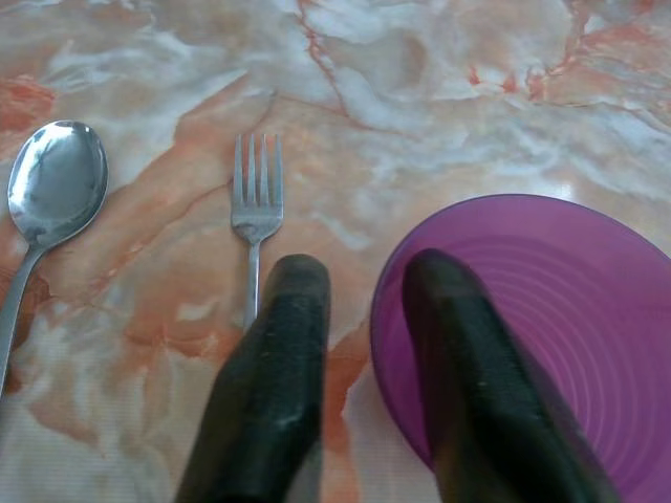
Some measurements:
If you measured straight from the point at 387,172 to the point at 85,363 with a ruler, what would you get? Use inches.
~6.3 inches
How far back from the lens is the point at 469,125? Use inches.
Approximately 9.8 inches.
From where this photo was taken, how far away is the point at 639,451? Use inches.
4.3 inches.
